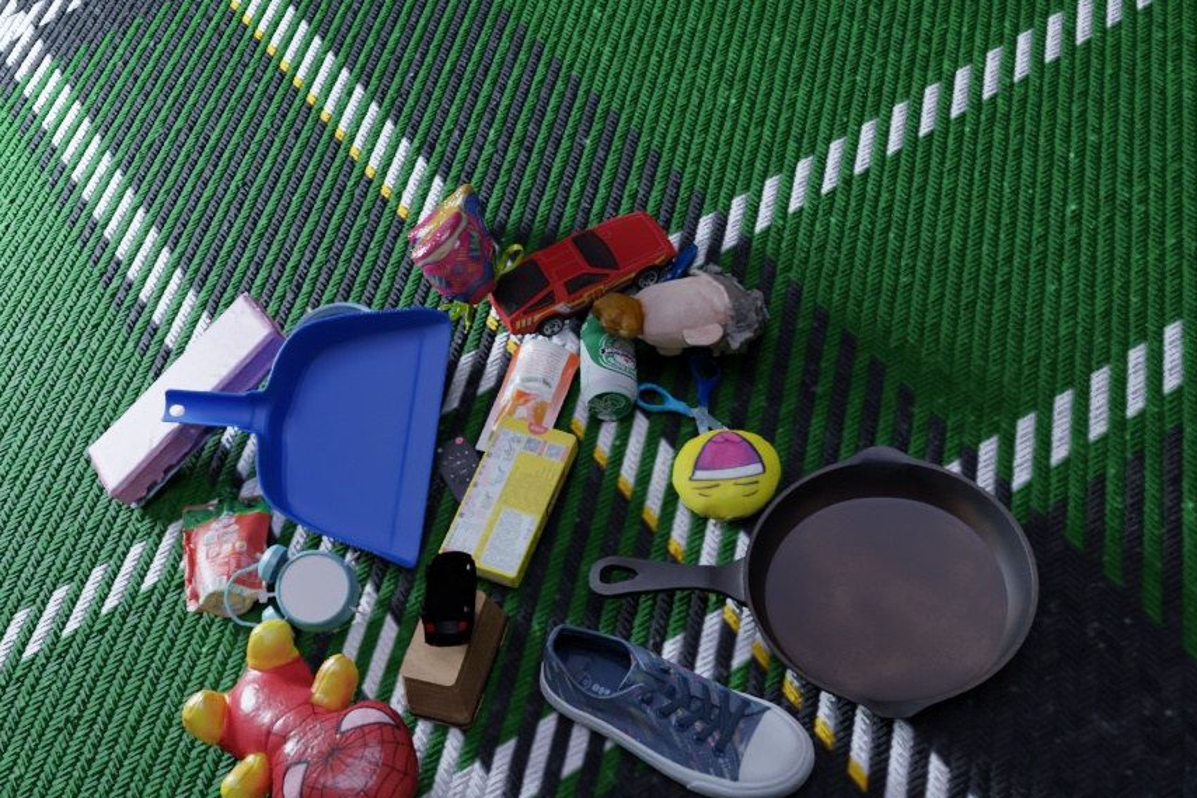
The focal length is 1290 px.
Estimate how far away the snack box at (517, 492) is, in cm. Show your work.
Endpoints: (544, 427), (480, 577)
Real size ≈ 14.8 cm
Size in the image = √((544 − 480)² + (577 − 427)²) = 163 px
Distance = focal length × real size / size in the image = 1290 × 14.8 / 163 = 117.1 cm
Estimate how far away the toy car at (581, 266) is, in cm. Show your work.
Endpoints: (497, 317), (664, 230)
Real size ≈ 19.1 cm
Size in the image = √((664 − 497)² + (317 − 230)²) = 188 px
Distance = focal length × real size / size in the image = 1290 × 19.1 / 188 = 131.1 cm
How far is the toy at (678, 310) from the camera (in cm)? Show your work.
Endpoints: (592, 313), (765, 307)
Real size ≈ 16.3 cm
Size in the image = √((765 − 592)² + (313 − 307)²) = 173 px
Distance = focal length × real size / size in the image = 1290 × 16.3 / 173 = 121.5 cm
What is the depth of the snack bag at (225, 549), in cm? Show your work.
Endpoints: (223, 497), (222, 615)
Real size ≈ 11.2 cm
Size in the image = √((223 − 222)² + (615 − 497)²) = 118 px
Distance = focal length × real size / size in the image = 1290 × 11.2 / 118 = 122.4 cm
